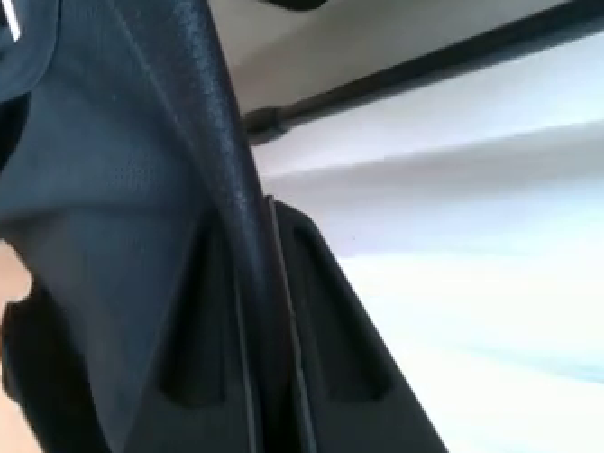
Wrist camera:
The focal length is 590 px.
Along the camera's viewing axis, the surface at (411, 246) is 769 millimeters out.
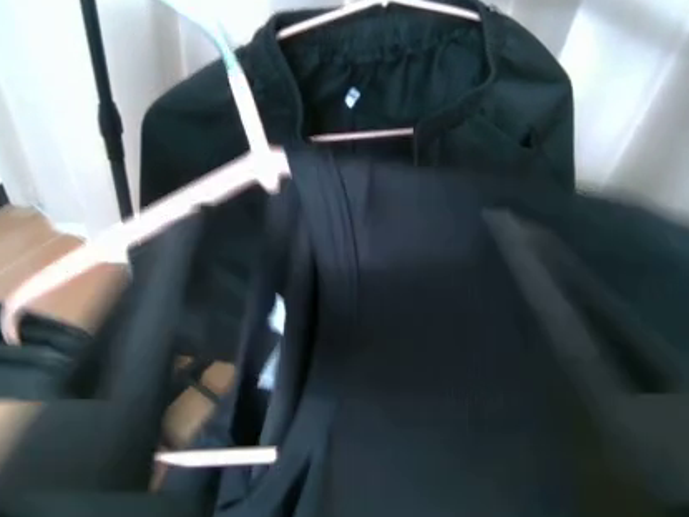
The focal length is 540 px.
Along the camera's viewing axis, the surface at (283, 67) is 516 millimeters out.
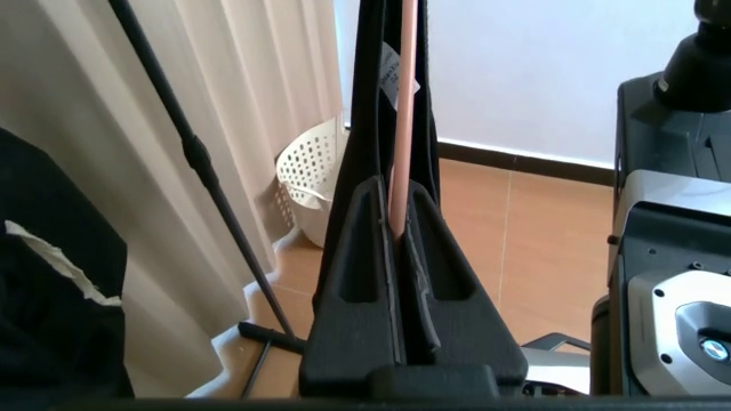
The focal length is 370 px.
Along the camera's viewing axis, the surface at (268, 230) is 1307 millimeters out.
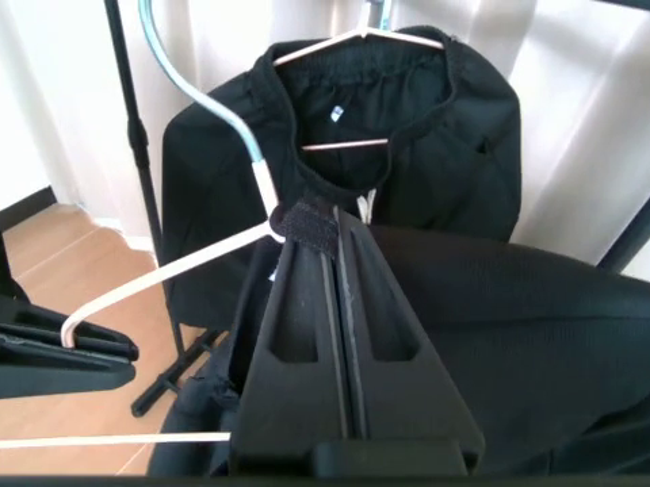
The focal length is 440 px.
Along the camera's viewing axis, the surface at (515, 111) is 541 millimeters out.
